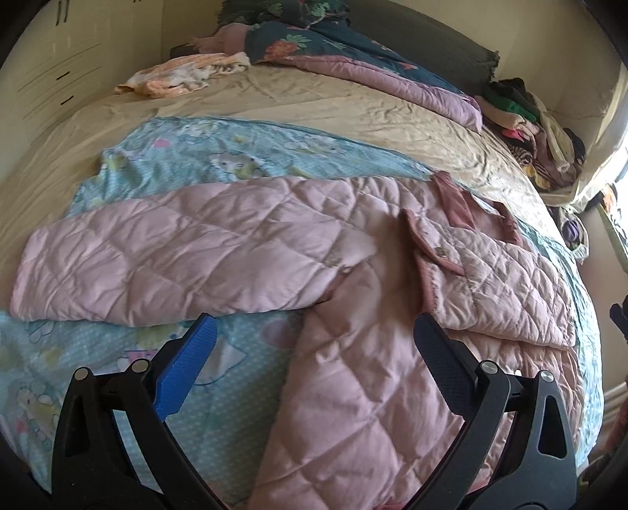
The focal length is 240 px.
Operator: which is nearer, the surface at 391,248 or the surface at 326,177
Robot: the surface at 391,248
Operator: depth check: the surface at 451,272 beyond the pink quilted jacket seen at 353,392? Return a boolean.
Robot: true
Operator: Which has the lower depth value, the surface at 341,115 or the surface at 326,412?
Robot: the surface at 326,412
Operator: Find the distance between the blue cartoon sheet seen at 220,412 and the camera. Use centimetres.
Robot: 15.2 cm
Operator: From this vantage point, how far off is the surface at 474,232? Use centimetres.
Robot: 29.2 cm
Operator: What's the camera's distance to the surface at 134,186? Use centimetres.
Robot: 28.1 cm
